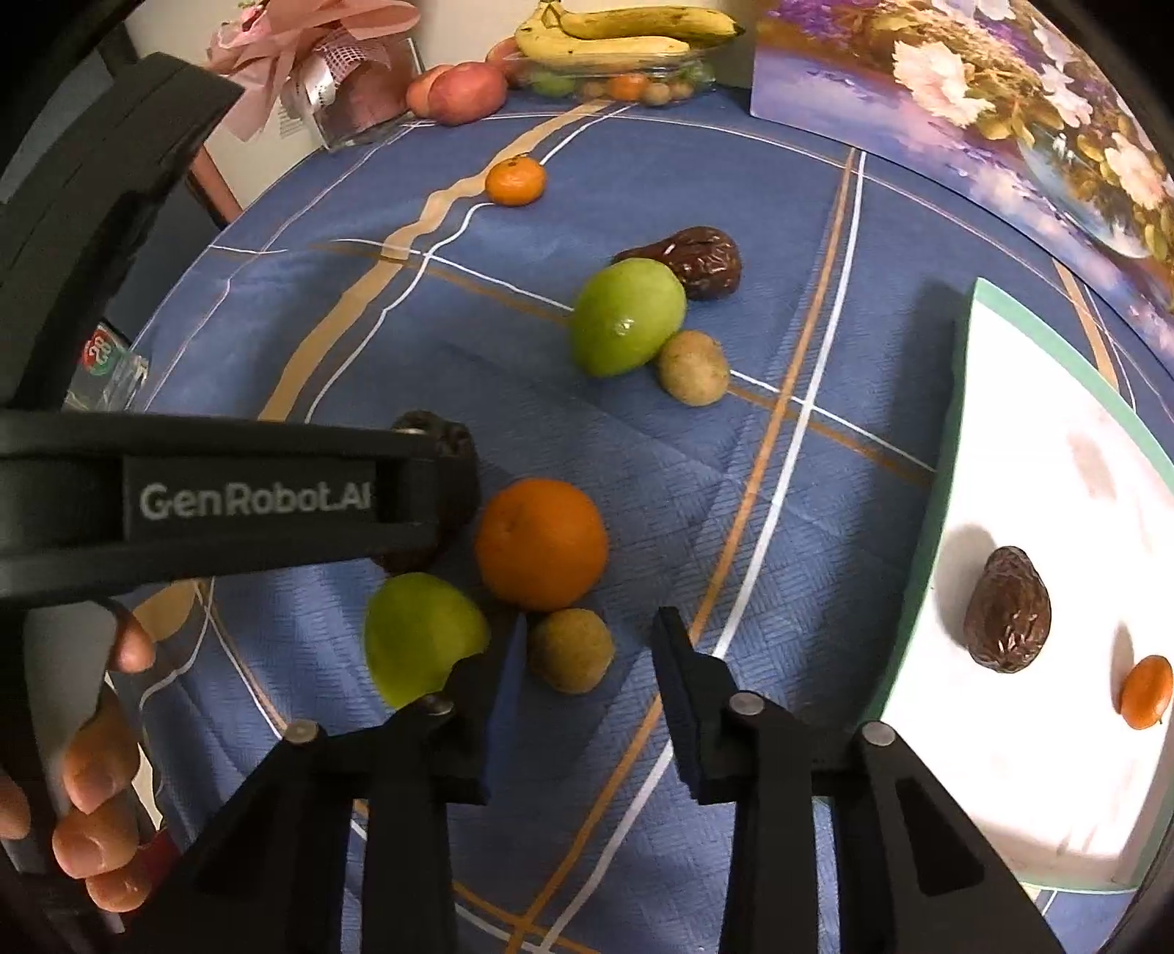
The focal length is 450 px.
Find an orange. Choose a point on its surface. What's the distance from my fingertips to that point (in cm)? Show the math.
Where the fingertips would meet: pixel (589, 627), depth ~ 12.9 cm
Orange: pixel (540, 544), depth ~ 11.4 cm
Forward = object depth - fingertip depth = 11.4 - 12.9 = -1.5 cm
Right of the fingertips ~ -1.3 cm
Down from the fingertips ~ -2.6 cm
Distance = sqrt(forward**2 + right**2 + down**2) = sqrt((-1.5)**2 + (-1.3)**2 + (-2.6)**2) = 3.3 cm
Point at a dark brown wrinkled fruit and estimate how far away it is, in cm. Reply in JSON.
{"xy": [703, 256], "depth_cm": 15.2}
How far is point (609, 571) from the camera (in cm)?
13.8
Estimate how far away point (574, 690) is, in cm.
11.8
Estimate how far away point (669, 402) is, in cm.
15.5
